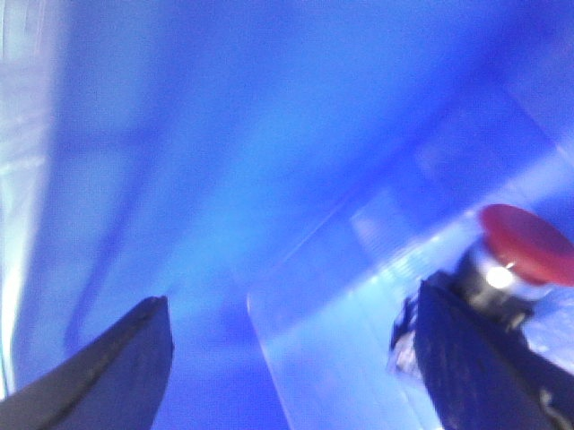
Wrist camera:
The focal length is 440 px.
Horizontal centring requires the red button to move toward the left.
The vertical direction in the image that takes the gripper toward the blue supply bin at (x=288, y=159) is up.
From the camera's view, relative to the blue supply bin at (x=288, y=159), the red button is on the right.
